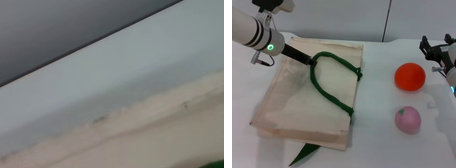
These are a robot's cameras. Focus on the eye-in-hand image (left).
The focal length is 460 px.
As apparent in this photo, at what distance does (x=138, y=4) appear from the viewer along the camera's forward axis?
38.3 cm

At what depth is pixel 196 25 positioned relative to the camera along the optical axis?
14.23 inches

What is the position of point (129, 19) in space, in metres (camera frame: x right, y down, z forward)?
(0.015, -0.056, 0.395)

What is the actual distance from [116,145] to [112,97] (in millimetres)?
93

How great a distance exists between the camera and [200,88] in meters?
0.23

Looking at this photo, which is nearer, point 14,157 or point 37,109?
point 14,157

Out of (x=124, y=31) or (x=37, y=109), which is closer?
(x=37, y=109)

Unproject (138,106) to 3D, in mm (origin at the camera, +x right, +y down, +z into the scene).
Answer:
(13, 11, 223)

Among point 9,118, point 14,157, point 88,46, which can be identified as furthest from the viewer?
point 88,46

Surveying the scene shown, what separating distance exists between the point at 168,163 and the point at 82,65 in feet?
0.39

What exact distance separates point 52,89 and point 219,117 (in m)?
0.12

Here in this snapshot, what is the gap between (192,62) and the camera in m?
0.34

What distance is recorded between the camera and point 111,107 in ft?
1.01

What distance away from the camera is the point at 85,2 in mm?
333

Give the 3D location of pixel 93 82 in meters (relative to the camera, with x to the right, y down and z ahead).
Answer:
(-0.013, -0.001, 0.316)

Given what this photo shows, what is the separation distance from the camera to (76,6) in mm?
330

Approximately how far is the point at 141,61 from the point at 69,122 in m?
0.07

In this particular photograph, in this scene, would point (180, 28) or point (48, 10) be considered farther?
point (180, 28)

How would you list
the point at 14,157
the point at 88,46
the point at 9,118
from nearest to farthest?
the point at 14,157, the point at 9,118, the point at 88,46

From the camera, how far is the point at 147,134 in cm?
22.6

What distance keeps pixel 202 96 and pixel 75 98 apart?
10.4 cm

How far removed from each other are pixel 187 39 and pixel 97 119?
0.16m

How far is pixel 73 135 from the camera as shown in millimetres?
212
